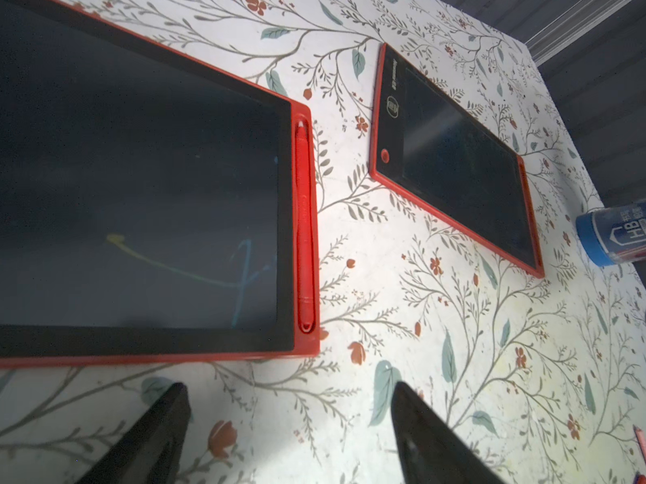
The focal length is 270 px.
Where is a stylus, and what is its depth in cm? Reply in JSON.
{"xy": [300, 142], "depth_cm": 16.7}
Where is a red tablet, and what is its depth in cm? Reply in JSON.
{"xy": [437, 157], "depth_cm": 23.4}
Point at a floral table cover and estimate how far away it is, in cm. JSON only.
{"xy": [537, 361], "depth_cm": 22.6}
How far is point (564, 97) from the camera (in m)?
0.51
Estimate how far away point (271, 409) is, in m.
0.12
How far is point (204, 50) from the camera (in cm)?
15.7
